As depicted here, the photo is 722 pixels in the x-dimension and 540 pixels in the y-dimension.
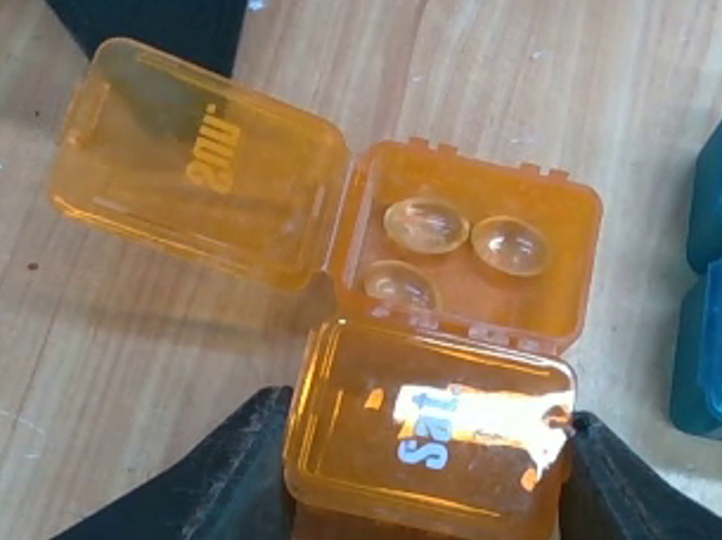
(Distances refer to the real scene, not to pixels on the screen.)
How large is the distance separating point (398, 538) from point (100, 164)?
73mm

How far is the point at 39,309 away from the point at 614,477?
0.100 metres

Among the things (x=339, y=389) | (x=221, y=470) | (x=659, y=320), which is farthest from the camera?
(x=659, y=320)

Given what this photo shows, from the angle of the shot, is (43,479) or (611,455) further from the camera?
(43,479)

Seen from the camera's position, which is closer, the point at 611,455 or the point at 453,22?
the point at 611,455

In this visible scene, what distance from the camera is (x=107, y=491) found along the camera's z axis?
0.149 metres

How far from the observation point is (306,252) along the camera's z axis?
136mm

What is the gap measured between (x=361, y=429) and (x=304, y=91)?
0.072m

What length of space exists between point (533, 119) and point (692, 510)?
9.3 cm

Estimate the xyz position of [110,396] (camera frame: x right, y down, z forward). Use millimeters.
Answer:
(-41, 21, 154)

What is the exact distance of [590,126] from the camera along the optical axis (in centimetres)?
17.2

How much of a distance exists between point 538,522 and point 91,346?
92 mm

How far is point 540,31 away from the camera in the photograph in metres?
0.179

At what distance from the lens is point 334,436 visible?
0.128 meters

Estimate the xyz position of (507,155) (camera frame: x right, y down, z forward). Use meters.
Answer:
(0.027, -0.021, 0.170)

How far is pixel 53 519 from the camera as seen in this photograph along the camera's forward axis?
14.8 cm

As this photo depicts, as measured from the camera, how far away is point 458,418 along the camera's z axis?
0.128 metres

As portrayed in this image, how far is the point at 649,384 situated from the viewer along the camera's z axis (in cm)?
15.5

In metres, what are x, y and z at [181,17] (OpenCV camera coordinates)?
(-0.027, -0.038, 0.145)

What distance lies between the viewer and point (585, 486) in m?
0.107

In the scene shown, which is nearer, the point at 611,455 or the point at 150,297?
the point at 611,455

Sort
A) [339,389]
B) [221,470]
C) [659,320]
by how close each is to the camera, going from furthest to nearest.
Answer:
[659,320], [339,389], [221,470]
